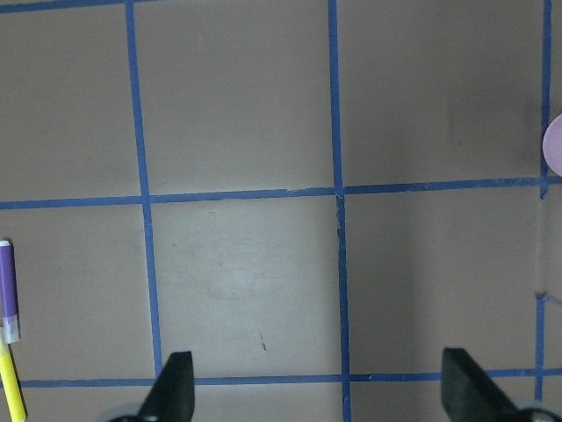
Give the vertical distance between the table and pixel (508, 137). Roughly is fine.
0.00 m

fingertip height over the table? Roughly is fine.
0.35 m

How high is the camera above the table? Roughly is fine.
0.50 m

